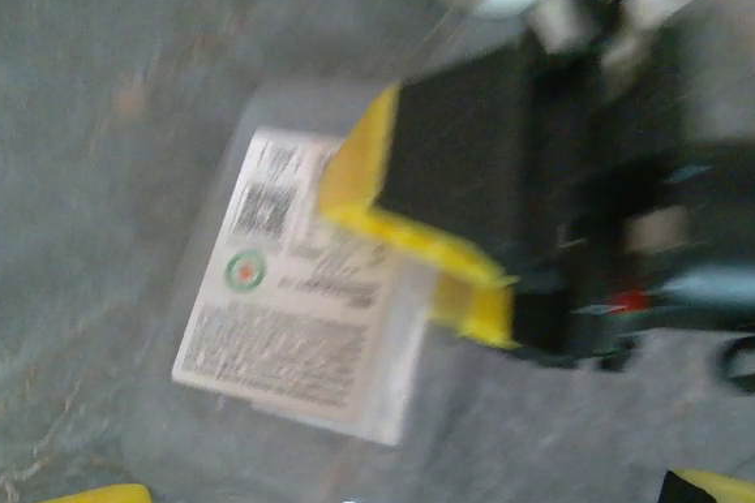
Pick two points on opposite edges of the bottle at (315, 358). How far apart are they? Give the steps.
Physical size ≈ 13.0 cm
Edge pixels: (170, 298), (443, 411)
Apparent size = √((443 - 170)² + (411 - 298)²) = 295 px
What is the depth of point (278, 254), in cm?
15.5
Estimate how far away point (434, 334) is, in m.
0.25
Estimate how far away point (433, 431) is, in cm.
23.8
